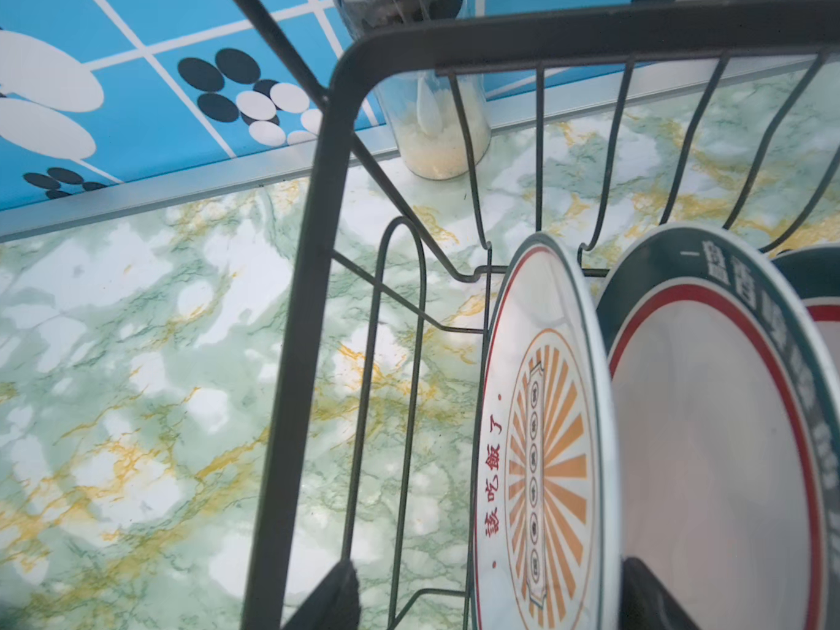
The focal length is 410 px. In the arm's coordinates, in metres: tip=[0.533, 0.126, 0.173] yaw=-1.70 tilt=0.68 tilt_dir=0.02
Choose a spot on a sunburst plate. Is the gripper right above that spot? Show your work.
Sunburst plate: at (549, 447)
Spot straight below the gripper: (498, 523)
Error right in the picture ≈ 0.018 m
Error up in the picture ≈ 0.029 m
Picture right, in the arm's axes = (cos(yaw), sin(yaw)) = (cos(-1.70), sin(-1.70)) = (-0.129, -0.992)
Picture up, in the arm's axes = (-sin(yaw), cos(yaw)) = (0.992, -0.129)
Move = error right × picture right + error up × picture up = 0.018 × (-0.129, -0.992) + 0.029 × (0.992, -0.129) = (0.026, -0.022) m
Target = tip + move = (0.533, 0.126) + (0.026, -0.022) = (0.559, 0.104) m
Distance to move = √(0.026² + (-0.022)²) = 0.034 m
Lined up (within 0.02 m)? 0.034 ≥ 0.02, so no
